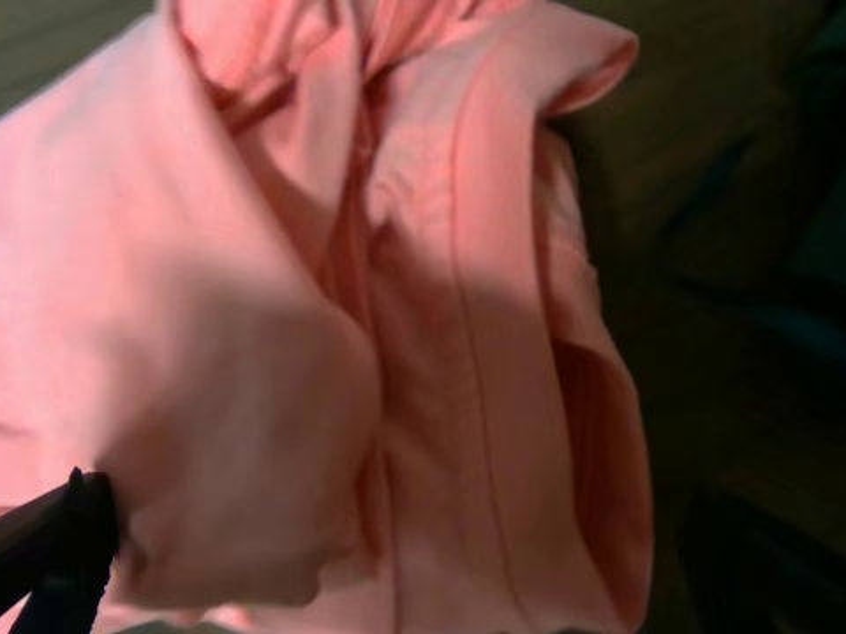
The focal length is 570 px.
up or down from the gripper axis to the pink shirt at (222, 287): up
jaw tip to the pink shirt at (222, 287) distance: 48mm
